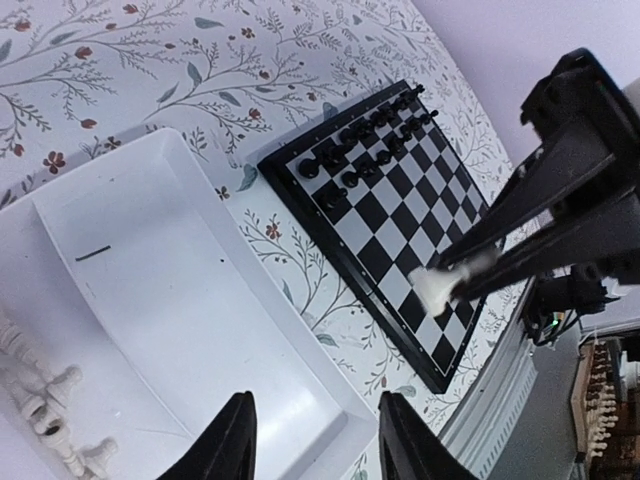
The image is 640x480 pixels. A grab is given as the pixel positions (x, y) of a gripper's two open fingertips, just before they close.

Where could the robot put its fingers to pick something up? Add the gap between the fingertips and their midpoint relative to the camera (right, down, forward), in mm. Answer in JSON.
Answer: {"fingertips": [[321, 131], [357, 166]], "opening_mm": 46, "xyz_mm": [21, -79, 306]}

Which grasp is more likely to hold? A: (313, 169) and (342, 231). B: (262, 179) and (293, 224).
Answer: A

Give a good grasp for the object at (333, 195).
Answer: [[319, 192], [344, 203]]

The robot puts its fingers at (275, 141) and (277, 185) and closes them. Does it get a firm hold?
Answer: No

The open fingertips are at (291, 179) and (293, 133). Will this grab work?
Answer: No

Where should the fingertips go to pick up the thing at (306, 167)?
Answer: [[304, 150], [312, 190]]

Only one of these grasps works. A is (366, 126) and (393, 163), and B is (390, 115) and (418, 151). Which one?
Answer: B

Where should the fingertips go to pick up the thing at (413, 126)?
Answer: [[392, 131], [405, 148]]

